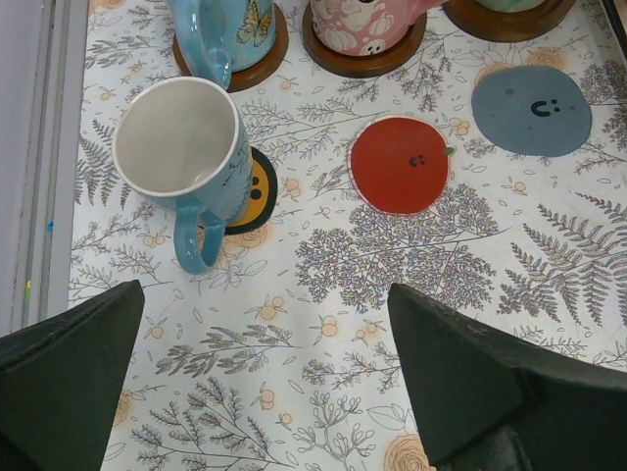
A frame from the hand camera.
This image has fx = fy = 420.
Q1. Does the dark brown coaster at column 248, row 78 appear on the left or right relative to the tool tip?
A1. left

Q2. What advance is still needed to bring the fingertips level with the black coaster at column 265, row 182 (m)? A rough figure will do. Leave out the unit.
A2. 0.18

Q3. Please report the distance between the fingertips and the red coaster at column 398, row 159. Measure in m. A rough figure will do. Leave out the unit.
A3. 0.24

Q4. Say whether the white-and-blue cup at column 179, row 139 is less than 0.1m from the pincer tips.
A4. Nope.

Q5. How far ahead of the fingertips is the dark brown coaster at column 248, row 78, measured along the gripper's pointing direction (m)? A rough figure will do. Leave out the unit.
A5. 0.27

